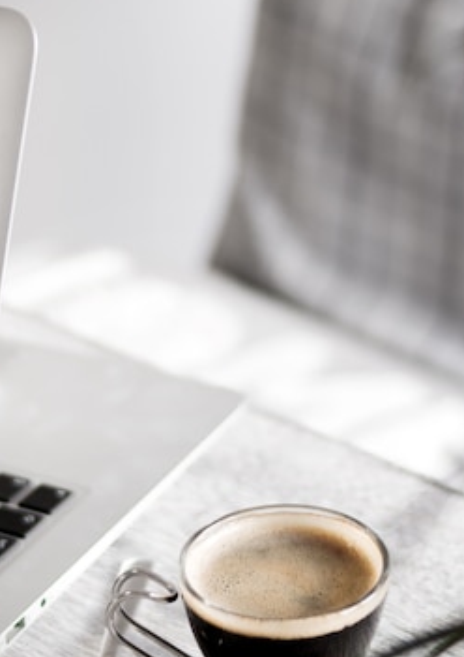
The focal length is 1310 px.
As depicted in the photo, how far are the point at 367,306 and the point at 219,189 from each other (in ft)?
2.13

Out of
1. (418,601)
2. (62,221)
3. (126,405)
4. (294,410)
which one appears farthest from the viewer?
(62,221)

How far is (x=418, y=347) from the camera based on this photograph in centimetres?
138

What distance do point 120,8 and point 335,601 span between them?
1342 millimetres

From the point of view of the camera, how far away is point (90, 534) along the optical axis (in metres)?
0.66

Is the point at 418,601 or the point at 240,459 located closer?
the point at 418,601

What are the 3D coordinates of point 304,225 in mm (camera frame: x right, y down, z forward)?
(79, -112, 1449)

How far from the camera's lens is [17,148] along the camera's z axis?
1.64 feet

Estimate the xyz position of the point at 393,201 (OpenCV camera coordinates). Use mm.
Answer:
(167, -131, 1369)

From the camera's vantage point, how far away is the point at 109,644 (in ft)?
1.94

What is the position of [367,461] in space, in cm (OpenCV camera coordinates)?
(8, 8, 82)

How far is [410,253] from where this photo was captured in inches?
54.3

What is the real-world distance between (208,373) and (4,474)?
483 mm

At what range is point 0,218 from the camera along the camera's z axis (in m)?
0.50

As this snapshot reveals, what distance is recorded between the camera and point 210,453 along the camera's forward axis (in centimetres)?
82

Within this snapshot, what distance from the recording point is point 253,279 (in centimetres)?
149

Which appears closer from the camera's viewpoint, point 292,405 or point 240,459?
point 240,459

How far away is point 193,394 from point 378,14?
0.66m

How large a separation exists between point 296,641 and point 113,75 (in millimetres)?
1393

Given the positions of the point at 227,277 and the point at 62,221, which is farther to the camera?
the point at 62,221

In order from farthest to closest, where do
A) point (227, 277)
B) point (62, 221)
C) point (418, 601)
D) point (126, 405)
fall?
point (62, 221), point (227, 277), point (126, 405), point (418, 601)

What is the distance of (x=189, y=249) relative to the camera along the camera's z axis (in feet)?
6.72

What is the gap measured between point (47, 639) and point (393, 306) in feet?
2.72
